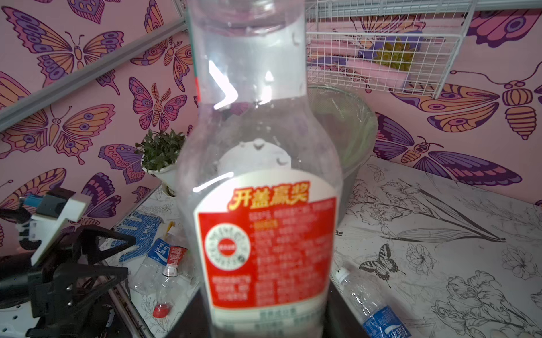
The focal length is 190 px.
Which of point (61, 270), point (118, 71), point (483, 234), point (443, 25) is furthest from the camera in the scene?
point (118, 71)

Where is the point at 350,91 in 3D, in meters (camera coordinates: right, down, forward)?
(0.158, -0.144, 0.386)

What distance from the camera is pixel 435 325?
38.1 cm

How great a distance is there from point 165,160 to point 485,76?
760 millimetres

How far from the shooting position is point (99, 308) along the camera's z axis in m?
0.486

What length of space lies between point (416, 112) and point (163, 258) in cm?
73.8

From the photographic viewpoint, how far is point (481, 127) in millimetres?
437

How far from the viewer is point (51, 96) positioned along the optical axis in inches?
18.71

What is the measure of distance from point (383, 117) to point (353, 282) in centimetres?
40.8

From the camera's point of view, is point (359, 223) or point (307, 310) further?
point (359, 223)

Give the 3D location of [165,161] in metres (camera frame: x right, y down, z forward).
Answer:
(-0.310, -0.020, 0.558)

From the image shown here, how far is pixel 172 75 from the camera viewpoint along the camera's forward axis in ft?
2.376

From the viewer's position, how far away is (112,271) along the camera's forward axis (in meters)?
0.272

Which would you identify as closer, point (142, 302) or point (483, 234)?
point (483, 234)

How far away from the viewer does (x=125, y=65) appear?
0.599 metres

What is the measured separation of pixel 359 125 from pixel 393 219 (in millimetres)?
279

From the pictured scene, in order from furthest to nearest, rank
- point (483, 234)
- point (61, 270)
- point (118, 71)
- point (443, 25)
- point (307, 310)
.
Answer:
point (118, 71) > point (483, 234) > point (443, 25) > point (61, 270) > point (307, 310)

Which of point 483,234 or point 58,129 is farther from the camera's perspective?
point 58,129

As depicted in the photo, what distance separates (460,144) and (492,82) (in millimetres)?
145

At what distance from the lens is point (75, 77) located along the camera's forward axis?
0.498 metres

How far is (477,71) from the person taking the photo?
1.251ft

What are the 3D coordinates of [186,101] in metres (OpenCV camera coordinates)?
(-0.359, -0.268, 0.804)

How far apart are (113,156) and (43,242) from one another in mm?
493
